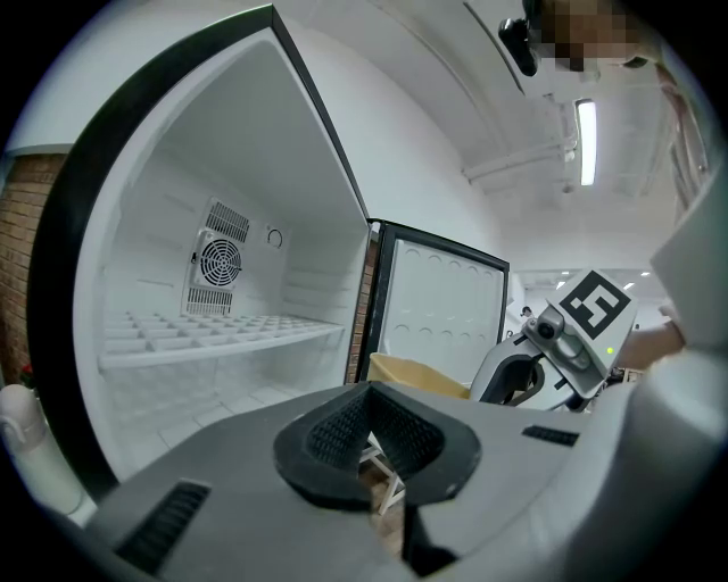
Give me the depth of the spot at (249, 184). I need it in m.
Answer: 0.239 m
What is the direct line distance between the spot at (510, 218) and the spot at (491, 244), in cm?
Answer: 121.0 cm
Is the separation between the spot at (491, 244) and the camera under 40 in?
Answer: No
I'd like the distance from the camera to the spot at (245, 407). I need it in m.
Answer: 0.239 m
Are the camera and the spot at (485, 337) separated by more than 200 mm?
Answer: Yes
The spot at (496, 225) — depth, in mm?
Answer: 2442 mm
